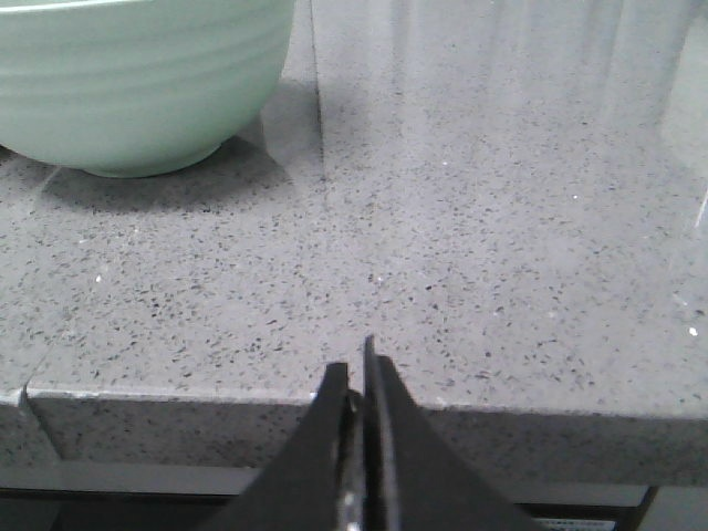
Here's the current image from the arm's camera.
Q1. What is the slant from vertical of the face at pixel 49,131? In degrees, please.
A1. 24 degrees

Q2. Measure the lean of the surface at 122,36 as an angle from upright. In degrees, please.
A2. 12 degrees

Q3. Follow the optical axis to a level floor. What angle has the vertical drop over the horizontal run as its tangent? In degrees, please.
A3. 37 degrees

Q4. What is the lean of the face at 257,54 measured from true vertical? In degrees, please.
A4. 16 degrees

